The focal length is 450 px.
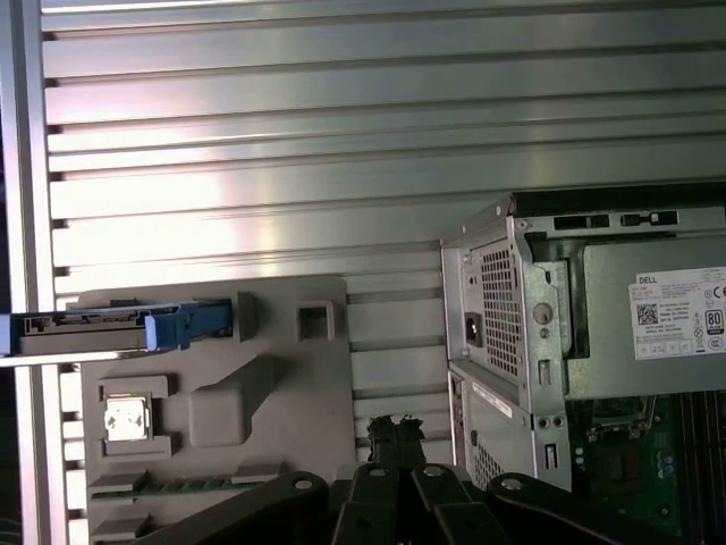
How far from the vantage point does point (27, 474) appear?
0.359 m

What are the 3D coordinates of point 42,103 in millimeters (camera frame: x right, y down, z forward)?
(-266, -145, 369)

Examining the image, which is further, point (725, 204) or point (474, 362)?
point (474, 362)

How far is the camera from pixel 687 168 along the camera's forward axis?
382mm

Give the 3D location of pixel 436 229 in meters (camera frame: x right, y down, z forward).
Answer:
(0.061, -0.040, 0.375)

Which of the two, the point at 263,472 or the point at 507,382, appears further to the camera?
the point at 263,472

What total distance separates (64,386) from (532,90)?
18.20 inches

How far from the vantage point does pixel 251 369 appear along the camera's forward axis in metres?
0.298

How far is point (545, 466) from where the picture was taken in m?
0.201

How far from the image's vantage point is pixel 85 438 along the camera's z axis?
357 millimetres

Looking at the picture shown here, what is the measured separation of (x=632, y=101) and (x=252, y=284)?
1.177ft

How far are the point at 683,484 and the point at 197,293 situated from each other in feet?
1.377

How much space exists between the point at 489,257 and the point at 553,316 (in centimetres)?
9.4

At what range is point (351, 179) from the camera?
37.4 cm

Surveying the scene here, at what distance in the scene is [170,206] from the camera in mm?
370

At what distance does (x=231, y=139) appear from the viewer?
1.222 feet

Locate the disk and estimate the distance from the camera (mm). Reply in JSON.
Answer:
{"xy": [79, 332], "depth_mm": 215}

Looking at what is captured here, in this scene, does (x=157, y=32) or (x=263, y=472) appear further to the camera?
(x=157, y=32)
